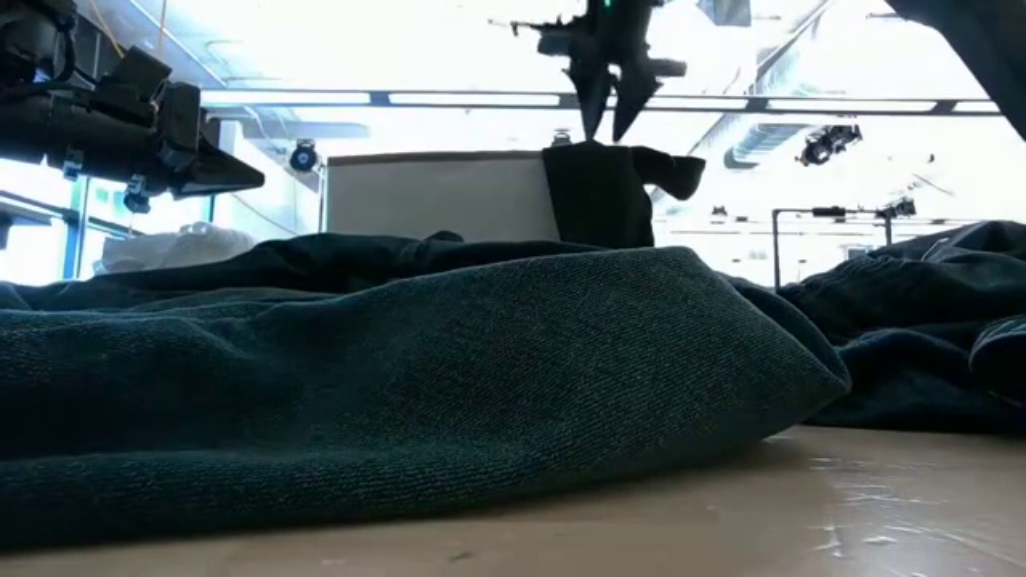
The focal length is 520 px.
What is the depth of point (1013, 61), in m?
0.395
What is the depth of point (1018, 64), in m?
0.393
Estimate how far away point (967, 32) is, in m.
0.417
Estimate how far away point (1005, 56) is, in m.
0.397
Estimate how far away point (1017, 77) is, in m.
0.395
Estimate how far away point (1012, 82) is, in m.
0.401
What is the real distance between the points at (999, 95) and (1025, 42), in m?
0.040
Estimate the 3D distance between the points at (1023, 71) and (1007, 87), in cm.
1.7
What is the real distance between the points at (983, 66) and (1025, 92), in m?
0.040
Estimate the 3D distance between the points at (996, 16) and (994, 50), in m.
0.026
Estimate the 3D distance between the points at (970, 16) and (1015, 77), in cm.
5.8
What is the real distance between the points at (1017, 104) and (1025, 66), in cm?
3.0
